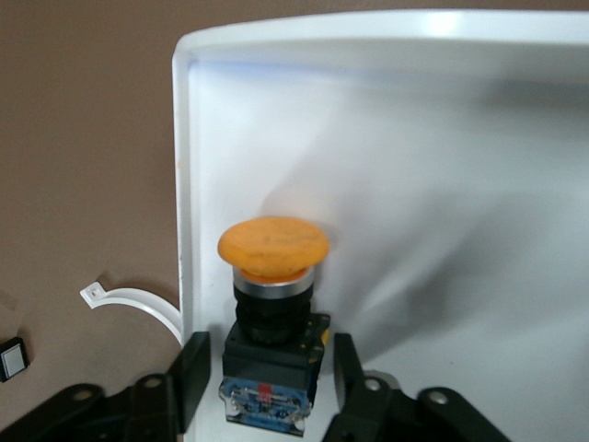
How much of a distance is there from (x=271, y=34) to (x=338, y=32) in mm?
18

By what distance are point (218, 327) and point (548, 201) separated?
0.151m

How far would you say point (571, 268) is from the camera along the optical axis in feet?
0.430

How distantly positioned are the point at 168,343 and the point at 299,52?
0.433 meters

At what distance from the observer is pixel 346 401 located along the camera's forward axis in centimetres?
10.9

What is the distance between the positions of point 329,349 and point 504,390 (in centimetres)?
7.8

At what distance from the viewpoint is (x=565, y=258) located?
0.428 feet

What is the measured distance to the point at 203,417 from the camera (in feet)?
0.643

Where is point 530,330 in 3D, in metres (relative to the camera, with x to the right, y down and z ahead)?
(0.095, 0.044, 0.143)

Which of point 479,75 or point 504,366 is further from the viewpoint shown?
point 504,366

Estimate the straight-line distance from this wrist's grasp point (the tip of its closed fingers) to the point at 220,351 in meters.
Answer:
0.031

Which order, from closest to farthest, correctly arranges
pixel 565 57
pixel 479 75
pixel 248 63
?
1. pixel 565 57
2. pixel 479 75
3. pixel 248 63

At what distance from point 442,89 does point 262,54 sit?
6.3 cm

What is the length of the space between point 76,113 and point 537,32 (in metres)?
0.424

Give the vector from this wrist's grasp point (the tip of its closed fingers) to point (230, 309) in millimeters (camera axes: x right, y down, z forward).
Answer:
(-21, -17, 10)

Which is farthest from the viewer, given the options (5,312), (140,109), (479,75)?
(5,312)

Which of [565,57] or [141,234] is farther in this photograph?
[141,234]

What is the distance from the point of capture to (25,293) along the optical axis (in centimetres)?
46.8

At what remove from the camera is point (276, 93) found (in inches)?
5.41

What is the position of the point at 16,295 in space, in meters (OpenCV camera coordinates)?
(-0.376, 0.097, 0.472)

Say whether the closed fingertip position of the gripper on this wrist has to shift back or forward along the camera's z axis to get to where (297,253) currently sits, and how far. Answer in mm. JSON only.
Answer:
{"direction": "back", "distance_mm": 33}

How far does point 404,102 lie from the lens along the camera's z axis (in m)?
0.128

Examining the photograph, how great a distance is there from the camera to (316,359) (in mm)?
135

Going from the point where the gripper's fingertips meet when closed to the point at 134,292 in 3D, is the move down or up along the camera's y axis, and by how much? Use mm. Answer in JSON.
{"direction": "down", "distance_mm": 25}

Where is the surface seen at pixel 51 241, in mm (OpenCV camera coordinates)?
(-303, 24, 435)

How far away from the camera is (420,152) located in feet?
0.435
